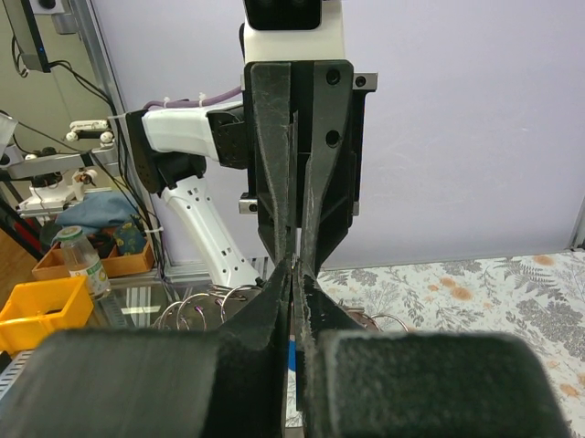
(1) Determine the additional camera distance of the spot at x=547, y=245 over the spot at x=229, y=82. [inches]
Solution: 7.7
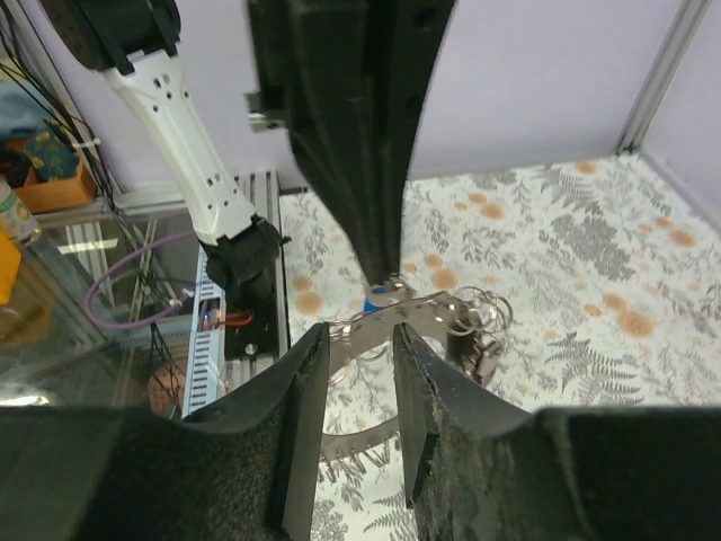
(2) Determine the additional camera distance of the spot at x=115, y=250 over the spot at x=370, y=510. [inches]
Solution: 10.1
